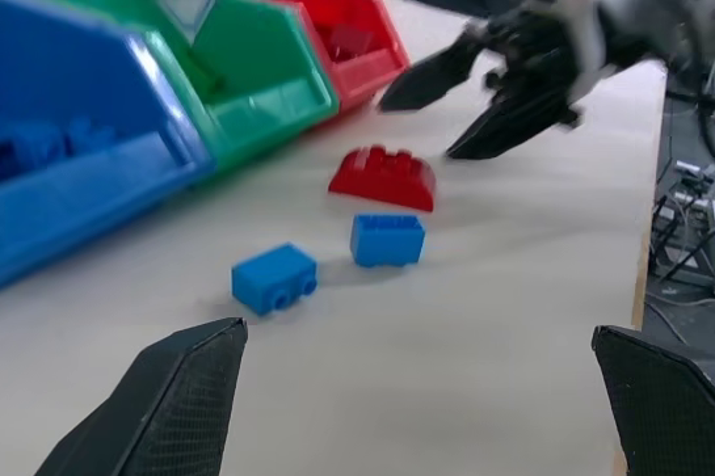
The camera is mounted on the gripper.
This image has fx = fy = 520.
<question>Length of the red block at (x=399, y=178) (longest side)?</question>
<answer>55 millimeters.</answer>
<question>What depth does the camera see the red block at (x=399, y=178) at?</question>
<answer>Estimated at 287 millimeters.</answer>
